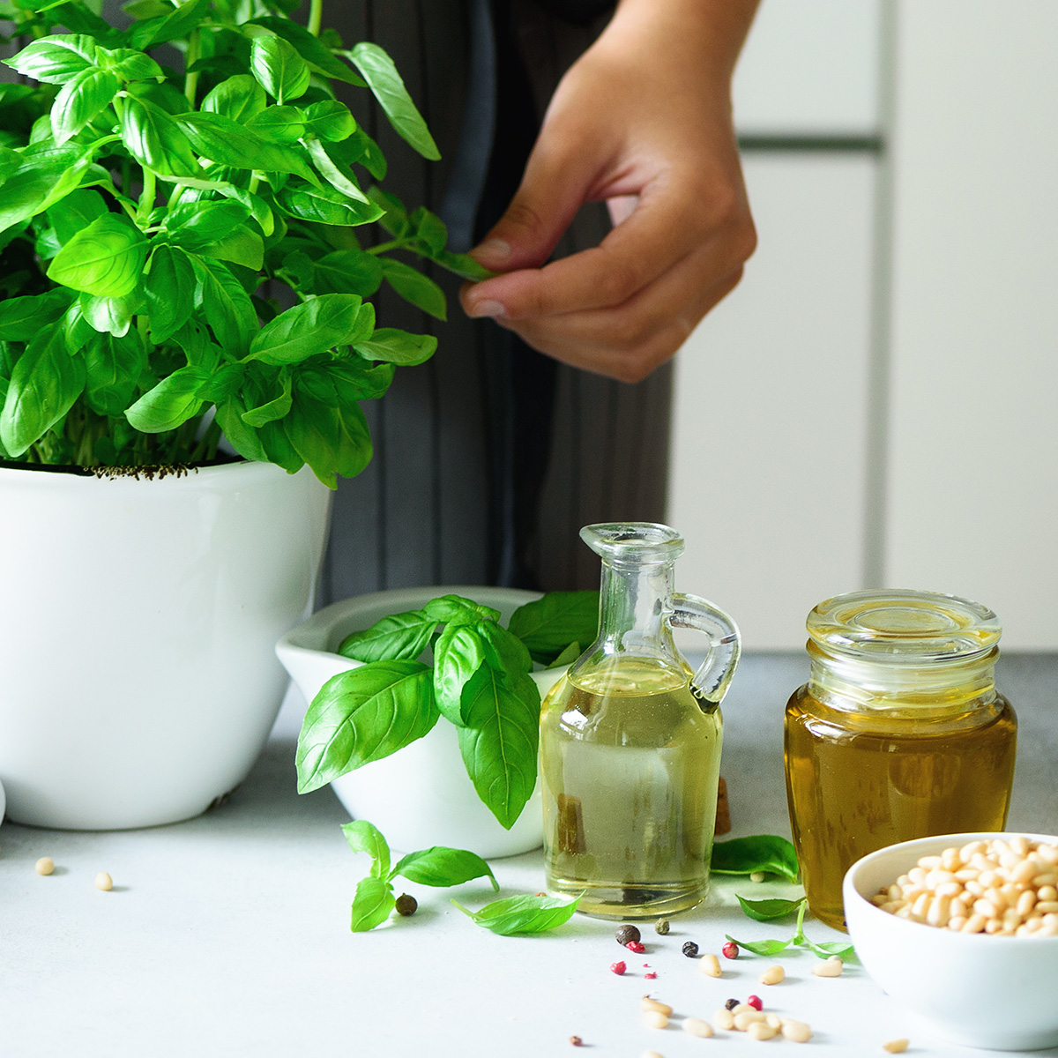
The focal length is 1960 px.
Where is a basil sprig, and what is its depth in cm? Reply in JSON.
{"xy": [443, 691], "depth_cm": 67.6}
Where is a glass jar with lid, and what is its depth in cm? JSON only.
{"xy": [893, 733], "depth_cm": 64.7}
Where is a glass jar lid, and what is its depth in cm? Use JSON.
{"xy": [903, 628], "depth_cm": 66.8}
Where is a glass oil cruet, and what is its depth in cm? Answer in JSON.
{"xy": [636, 737], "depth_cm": 67.0}
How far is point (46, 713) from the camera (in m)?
0.727
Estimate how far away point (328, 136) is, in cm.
65.8
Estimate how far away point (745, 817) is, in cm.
78.0
